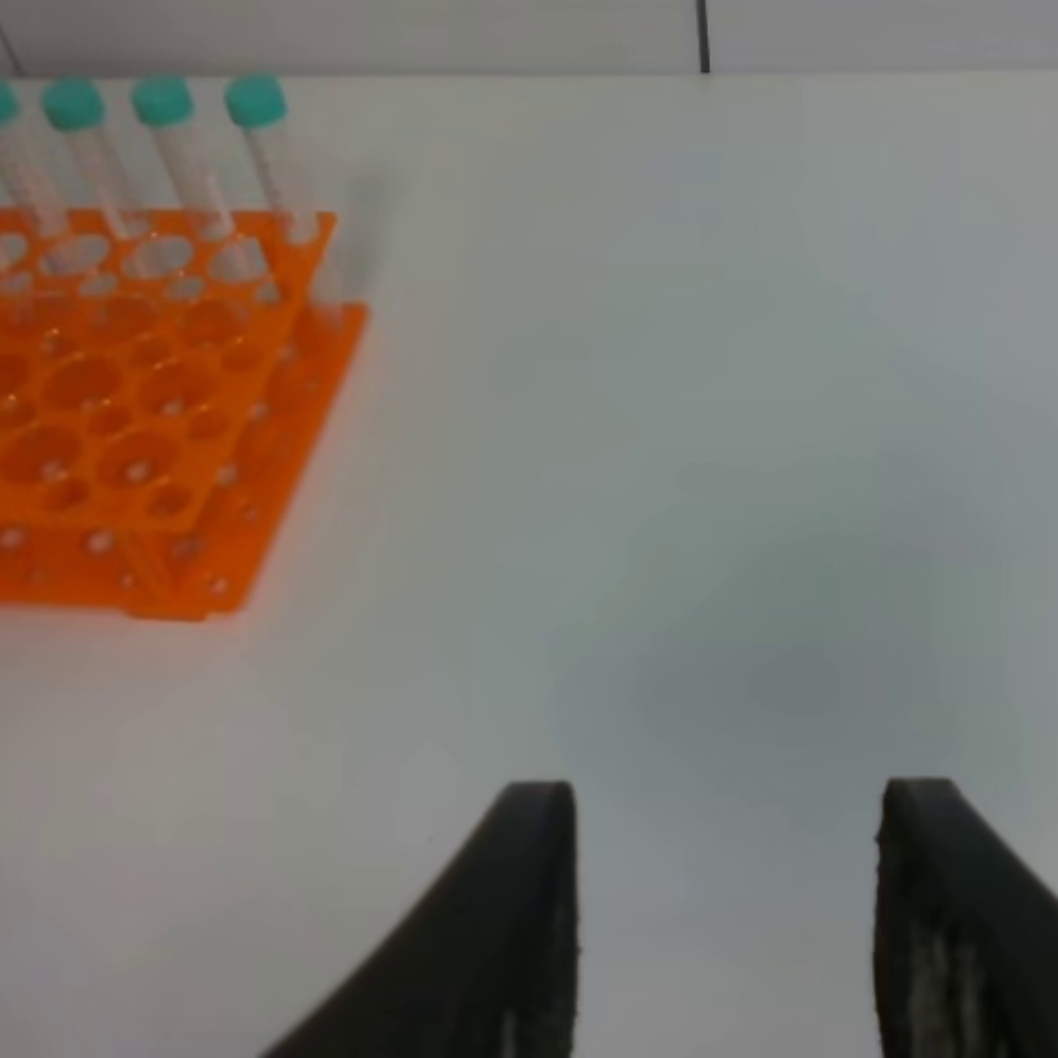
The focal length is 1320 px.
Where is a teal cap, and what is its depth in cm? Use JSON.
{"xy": [254, 98], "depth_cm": 47.1}
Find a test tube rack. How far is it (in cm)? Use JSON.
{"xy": [153, 395], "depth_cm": 46.7}
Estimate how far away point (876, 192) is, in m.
0.590
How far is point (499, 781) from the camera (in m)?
0.406
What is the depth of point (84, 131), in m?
0.496
